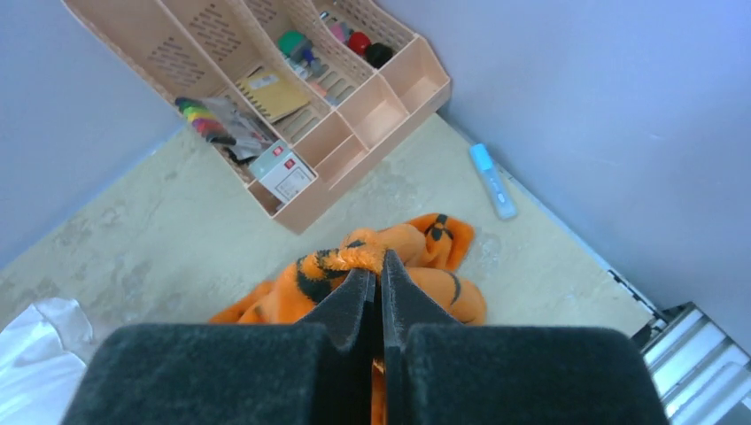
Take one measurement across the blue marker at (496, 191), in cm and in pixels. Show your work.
True span ~ 11.5 cm
Opposite edges: (474, 145), (510, 218)
Apparent span = sqrt((510 - 474)**2 + (218 - 145)**2) = 81 px
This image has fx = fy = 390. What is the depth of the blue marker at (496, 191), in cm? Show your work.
Distance from the camera = focal length * true span / apparent span = 390 * 11.5 / 81 = 55.4 cm
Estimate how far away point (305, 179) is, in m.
0.510
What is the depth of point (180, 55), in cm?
58.7
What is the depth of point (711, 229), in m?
0.351
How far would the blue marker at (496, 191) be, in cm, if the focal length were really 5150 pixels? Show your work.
Distance from the camera = focal length * true span / apparent span = 5150 * 11.5 / 81 = 731.2 cm
